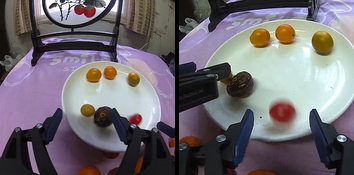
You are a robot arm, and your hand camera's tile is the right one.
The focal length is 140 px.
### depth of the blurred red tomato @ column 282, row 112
The depth is 0.155 metres.

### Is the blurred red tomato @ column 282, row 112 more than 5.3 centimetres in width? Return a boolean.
False

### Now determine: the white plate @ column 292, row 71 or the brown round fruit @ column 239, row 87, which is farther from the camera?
I'd go with the white plate.

